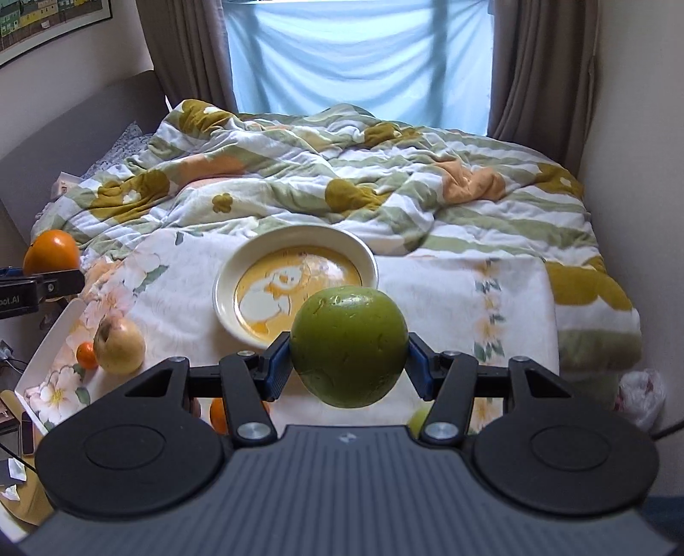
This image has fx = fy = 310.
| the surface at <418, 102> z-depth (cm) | 132.4 |
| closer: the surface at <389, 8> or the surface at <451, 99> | surface at <389, 8> |
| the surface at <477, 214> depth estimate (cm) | 78.2 |
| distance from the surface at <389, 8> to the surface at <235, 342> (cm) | 142.0 |
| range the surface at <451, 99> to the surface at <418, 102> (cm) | 15.4 |
